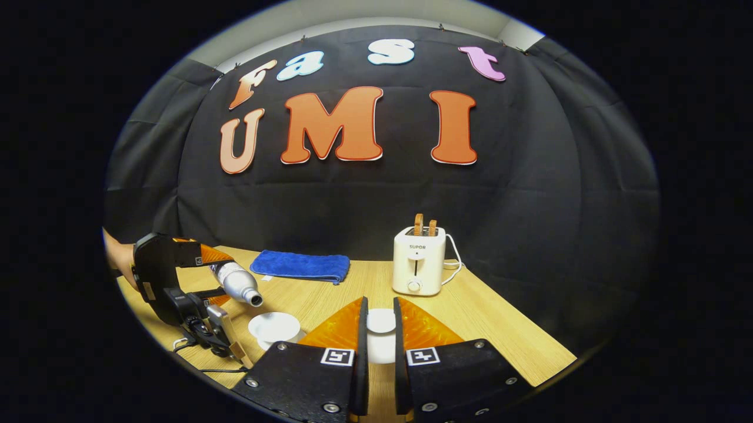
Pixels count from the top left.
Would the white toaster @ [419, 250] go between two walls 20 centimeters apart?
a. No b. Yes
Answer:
b
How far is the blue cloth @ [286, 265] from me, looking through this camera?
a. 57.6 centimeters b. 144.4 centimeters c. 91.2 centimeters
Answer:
a
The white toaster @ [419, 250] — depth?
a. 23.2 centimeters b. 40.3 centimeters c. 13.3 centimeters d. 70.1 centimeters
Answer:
b
